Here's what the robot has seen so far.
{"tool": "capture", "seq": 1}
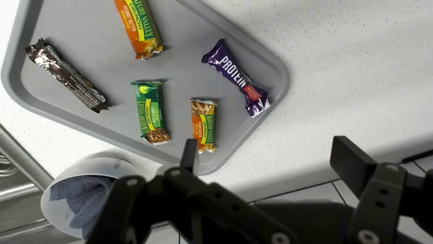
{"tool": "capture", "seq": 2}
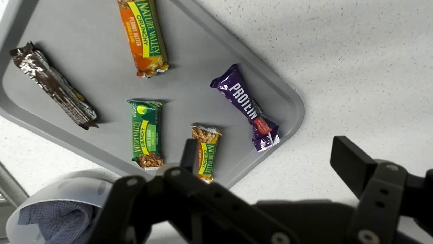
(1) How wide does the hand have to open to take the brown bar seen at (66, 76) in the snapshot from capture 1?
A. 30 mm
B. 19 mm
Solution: A. 30 mm
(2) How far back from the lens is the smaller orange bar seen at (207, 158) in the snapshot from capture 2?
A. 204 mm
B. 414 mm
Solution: B. 414 mm
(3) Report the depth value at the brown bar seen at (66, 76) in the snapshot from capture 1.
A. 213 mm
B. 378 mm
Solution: B. 378 mm
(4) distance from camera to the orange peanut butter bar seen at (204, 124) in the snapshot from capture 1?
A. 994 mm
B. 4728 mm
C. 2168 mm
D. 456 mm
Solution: D. 456 mm
